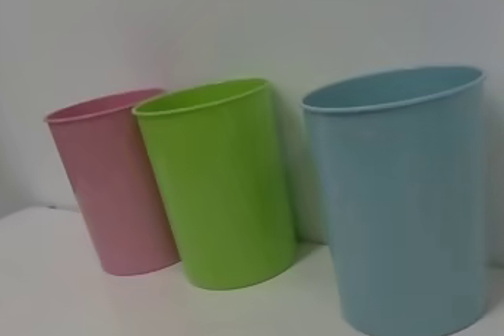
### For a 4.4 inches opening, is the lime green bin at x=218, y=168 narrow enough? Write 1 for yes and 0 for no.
0

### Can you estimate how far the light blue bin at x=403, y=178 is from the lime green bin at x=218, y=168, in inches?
approximately 9.3 inches

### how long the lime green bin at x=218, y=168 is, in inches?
approximately 10.4 inches

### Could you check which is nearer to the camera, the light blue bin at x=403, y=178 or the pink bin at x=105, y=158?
the light blue bin

